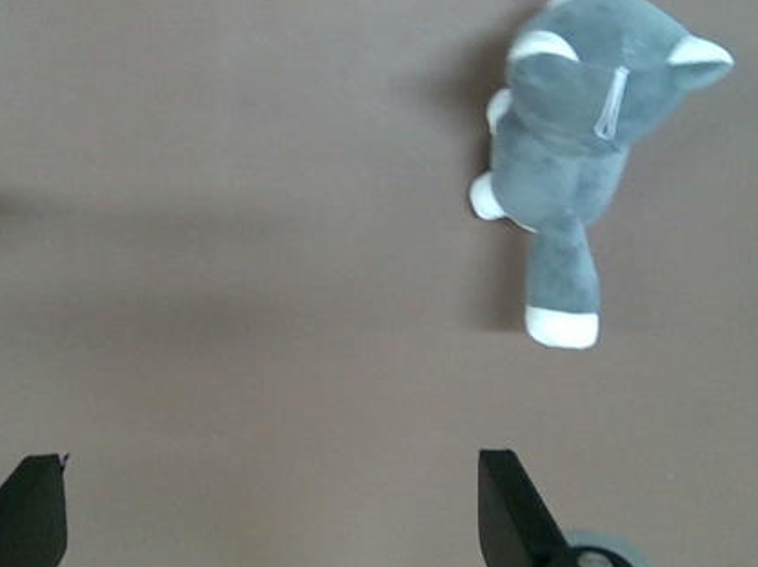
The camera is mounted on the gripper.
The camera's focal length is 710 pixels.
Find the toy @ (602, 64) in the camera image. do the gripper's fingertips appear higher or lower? lower
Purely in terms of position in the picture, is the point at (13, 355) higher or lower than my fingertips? higher
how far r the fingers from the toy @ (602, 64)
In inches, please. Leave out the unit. 14.7
